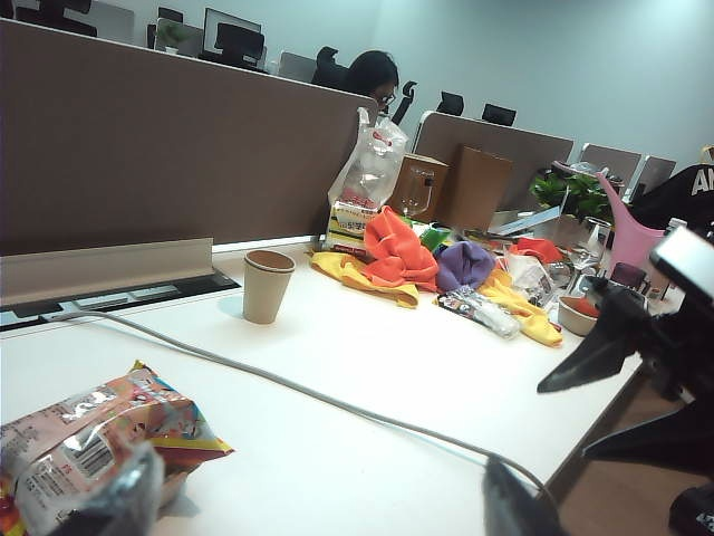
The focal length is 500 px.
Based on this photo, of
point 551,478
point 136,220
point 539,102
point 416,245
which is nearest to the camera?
point 551,478

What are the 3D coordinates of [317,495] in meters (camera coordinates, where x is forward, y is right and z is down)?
(0.509, -0.049, 0.226)

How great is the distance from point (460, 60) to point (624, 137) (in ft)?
5.946

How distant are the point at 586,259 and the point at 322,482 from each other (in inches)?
43.04

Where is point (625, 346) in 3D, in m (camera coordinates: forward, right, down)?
(0.346, 0.176, 0.052)

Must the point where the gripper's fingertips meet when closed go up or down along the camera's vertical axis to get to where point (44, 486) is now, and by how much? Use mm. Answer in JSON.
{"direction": "down", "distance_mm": 108}

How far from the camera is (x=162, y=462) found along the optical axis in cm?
41.6

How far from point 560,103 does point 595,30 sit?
63.0 centimetres

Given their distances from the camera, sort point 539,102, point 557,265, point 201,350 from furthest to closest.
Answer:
1. point 539,102
2. point 557,265
3. point 201,350

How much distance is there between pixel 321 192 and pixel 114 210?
455mm

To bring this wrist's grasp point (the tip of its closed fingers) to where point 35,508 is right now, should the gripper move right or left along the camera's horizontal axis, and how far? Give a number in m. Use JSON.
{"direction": "left", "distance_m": 0.209}

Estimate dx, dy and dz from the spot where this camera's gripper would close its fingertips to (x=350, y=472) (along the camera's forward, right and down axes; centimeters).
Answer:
(45.3, -0.8, 18.2)

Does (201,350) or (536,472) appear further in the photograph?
(201,350)

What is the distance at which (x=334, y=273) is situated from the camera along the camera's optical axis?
102.8 cm

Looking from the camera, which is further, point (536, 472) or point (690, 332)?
point (536, 472)

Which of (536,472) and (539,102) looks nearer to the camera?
(536,472)

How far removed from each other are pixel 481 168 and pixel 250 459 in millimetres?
1148

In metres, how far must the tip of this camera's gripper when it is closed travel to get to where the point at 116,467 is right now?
0.345

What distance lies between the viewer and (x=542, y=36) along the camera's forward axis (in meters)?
4.655

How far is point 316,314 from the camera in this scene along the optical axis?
2.838 feet

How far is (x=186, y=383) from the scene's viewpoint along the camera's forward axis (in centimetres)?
61.5

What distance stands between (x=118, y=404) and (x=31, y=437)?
0.193 feet

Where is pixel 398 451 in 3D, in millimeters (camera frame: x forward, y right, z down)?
(599, 38, 215)

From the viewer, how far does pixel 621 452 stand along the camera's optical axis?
0.976 ft

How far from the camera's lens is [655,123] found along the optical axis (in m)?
4.175

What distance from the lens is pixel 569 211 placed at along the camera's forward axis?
157.4cm

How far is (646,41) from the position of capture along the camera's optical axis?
4.139m
